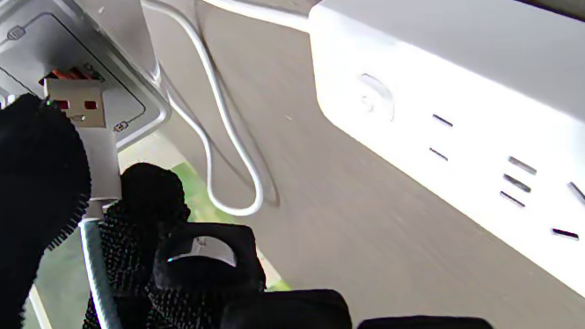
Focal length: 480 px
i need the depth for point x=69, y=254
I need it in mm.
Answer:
619 mm
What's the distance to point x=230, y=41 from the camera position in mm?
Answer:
331 mm
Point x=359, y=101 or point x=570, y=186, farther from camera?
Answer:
Point x=359, y=101
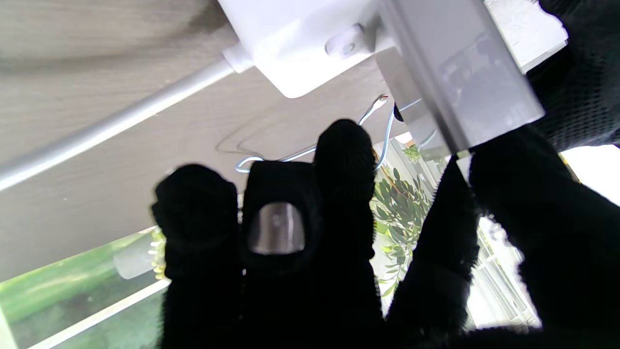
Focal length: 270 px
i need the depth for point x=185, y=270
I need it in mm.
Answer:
64 mm
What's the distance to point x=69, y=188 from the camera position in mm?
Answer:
169 mm
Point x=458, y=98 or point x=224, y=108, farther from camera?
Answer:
Point x=224, y=108
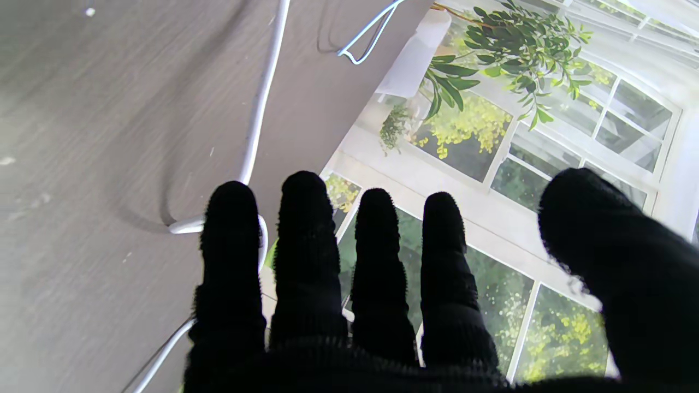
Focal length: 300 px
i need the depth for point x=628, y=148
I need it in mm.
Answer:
728 mm
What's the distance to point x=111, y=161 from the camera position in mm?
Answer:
162 mm
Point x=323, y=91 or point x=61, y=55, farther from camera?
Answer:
Point x=323, y=91
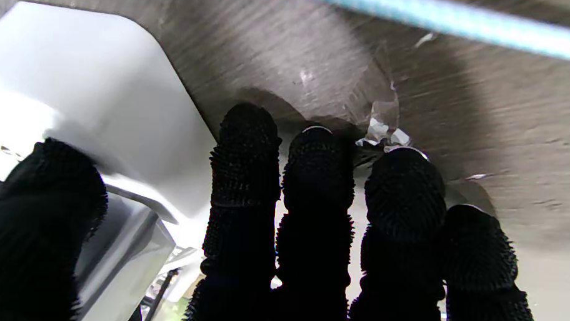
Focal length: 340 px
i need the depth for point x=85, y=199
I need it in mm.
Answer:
75 mm
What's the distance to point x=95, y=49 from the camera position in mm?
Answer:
82 mm
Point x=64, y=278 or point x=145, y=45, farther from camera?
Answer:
Point x=145, y=45
